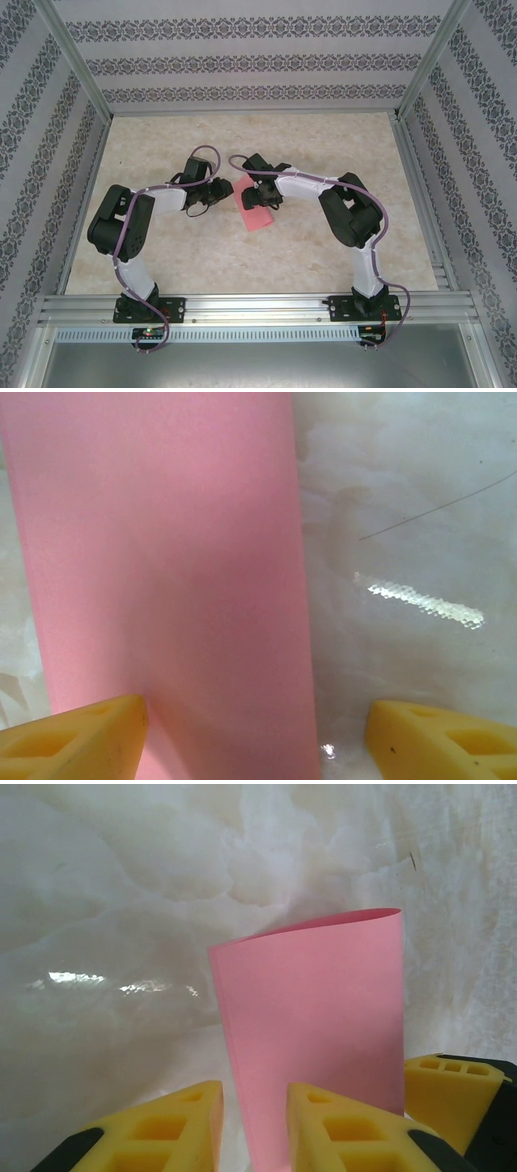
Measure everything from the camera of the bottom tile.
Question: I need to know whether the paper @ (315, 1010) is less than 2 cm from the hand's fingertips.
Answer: Nope

